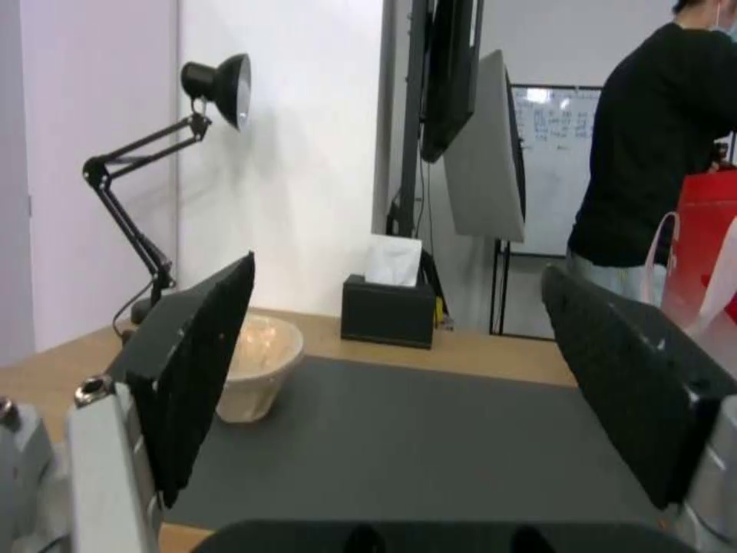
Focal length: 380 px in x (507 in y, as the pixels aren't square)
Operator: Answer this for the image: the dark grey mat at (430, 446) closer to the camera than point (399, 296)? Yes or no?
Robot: Yes
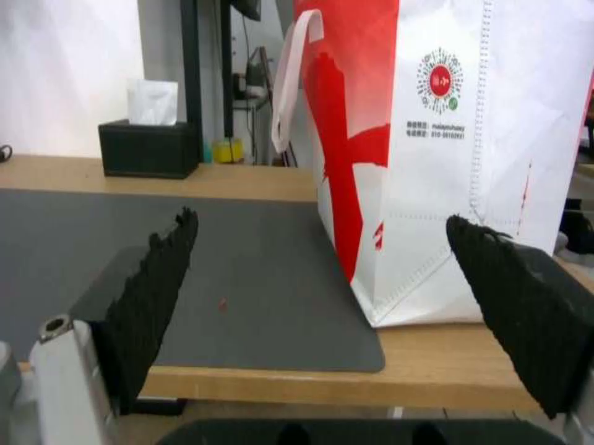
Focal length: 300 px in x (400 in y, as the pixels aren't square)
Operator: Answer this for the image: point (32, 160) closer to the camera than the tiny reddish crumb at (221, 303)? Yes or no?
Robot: No
